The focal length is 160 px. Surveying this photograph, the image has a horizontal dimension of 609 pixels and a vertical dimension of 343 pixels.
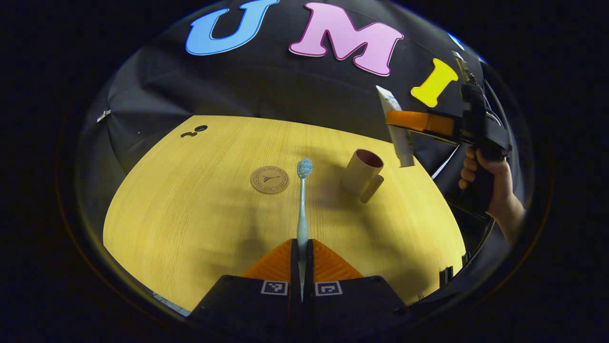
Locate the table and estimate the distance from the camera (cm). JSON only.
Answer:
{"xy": [190, 215], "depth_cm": 22.4}

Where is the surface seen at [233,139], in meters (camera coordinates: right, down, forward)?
(-0.222, -0.130, 0.439)

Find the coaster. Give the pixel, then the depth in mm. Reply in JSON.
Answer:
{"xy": [269, 179], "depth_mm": 343}

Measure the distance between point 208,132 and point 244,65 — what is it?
295 mm

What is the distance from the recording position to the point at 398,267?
0.206m

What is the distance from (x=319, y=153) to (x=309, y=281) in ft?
1.414

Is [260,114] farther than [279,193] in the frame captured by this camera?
Yes

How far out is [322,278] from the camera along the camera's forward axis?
0.234ft

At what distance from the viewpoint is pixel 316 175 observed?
1.274 feet

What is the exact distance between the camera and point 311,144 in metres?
0.507

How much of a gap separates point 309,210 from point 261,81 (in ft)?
1.622

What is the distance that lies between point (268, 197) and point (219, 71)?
20.40 inches

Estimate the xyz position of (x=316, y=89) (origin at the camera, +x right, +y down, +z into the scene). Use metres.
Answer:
(0.045, -0.347, 0.460)

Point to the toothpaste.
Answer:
(396, 128)

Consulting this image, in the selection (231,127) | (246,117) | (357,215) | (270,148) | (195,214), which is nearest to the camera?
(195,214)

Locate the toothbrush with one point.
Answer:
(303,200)

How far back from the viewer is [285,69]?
0.386 metres

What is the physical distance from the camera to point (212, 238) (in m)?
0.206

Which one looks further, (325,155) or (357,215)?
(325,155)

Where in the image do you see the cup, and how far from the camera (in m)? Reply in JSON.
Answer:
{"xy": [361, 172], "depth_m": 0.314}

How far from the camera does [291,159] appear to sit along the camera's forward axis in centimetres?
42.0

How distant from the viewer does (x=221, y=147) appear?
1.306 ft
